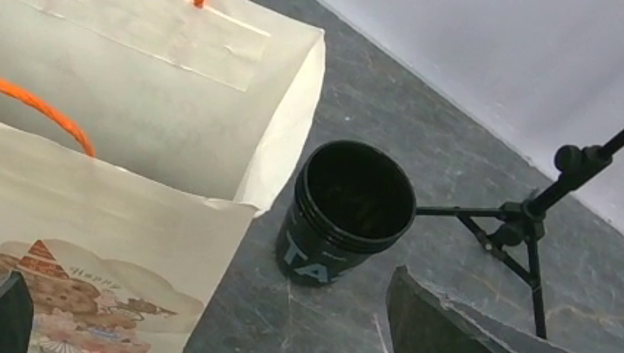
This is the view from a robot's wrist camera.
Find the depth of the point at (446,50). In centimetres, please.
Answer: Approximately 74.6 cm.
does the point at (261,50) exceed 53 cm in distance from the camera
(yes/no)
Answer: No.
How much distance lies between the point at (261,50) and the point at (31,177), point to point? In centimetres, please.
Answer: Approximately 13.4 cm.
